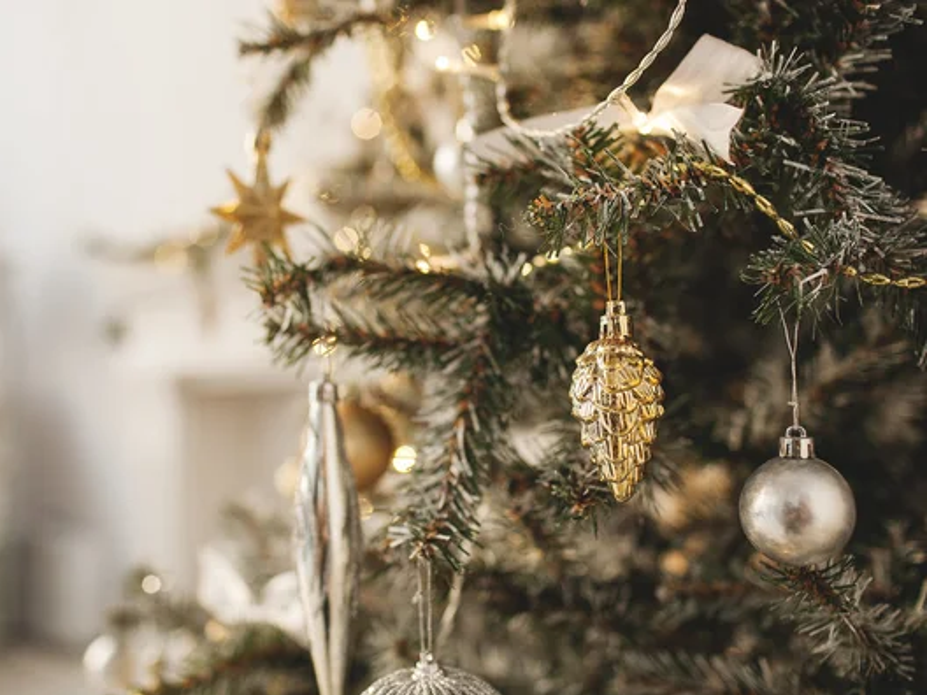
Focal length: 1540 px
> How distant is the gold pine cone ornament @ (617, 402) from the white ribbon bow @ (671, 102)?
6 inches.
> Next, the distance between the spot at pixel (799, 134) and the gold star ornament @ (258, 209).
12 inches.
> Pick the farther one: the gold star ornament @ (258, 209) or the gold pine cone ornament @ (617, 402).
The gold star ornament.
> Tell me if the white ribbon bow @ (671, 102) is beyond 20 inches from the camera. Answer yes or no.
Yes.
